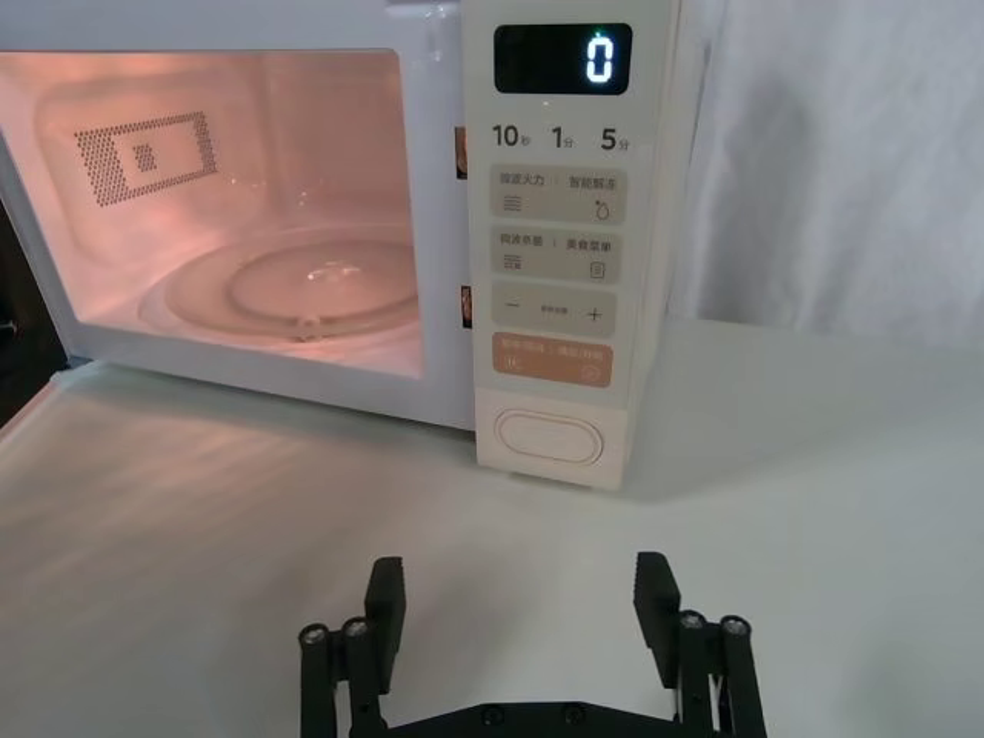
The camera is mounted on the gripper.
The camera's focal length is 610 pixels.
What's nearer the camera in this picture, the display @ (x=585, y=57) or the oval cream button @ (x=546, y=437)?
display

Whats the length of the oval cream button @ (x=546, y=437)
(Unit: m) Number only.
0.056

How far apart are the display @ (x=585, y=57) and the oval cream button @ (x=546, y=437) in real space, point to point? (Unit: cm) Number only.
17.7

